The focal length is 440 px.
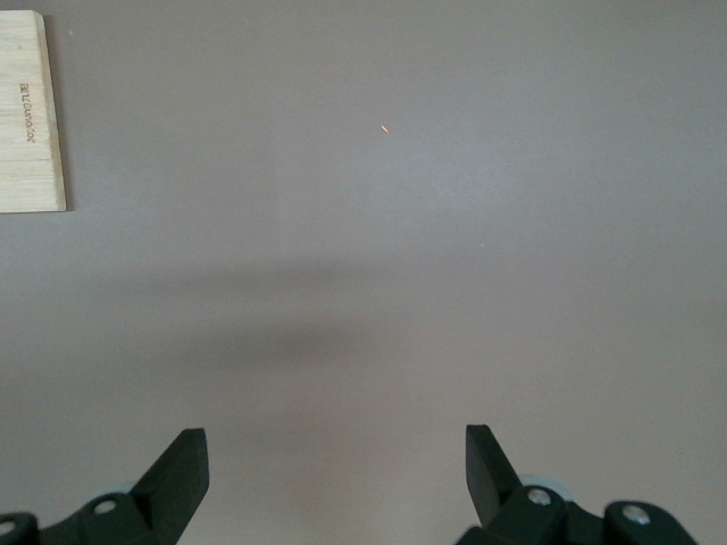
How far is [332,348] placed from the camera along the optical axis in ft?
1.94

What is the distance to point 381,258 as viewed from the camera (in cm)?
57.4

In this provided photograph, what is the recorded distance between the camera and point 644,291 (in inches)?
22.58

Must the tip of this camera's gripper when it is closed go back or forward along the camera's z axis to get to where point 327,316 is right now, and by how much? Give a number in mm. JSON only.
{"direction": "forward", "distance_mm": 422}

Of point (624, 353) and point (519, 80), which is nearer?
point (519, 80)

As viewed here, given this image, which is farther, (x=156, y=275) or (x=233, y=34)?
(x=156, y=275)

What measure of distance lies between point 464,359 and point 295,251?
10.47 inches

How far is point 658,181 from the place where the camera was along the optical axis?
555 mm

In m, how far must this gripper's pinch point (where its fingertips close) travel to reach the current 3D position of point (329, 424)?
0.47

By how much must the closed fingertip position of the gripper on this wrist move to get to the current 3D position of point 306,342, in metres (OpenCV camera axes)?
(-0.070, 0.032, 0.427)

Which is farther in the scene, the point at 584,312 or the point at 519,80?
the point at 584,312

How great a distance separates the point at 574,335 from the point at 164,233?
559 millimetres

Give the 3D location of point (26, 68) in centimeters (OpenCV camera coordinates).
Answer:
(-41.8, -25.3, 53.7)

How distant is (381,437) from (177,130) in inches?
19.23

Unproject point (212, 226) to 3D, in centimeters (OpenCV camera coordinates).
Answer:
(-20.0, -6.2, 57.2)

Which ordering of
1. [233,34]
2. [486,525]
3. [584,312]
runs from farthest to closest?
[584,312] → [233,34] → [486,525]

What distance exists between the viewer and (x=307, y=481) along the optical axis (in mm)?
618

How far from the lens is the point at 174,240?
1.887 ft

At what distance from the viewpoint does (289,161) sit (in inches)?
22.03

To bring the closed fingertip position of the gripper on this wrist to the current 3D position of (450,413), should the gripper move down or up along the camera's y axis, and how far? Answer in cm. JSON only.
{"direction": "down", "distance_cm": 13.1}

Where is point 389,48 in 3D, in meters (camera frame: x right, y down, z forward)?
(0.028, -0.279, 0.539)

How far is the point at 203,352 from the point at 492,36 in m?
0.55

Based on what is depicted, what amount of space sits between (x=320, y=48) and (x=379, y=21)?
79 millimetres

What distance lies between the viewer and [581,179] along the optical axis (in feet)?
1.82

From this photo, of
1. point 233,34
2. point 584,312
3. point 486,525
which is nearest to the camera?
point 486,525

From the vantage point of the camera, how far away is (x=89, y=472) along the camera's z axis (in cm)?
62.1

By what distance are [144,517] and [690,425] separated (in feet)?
2.34
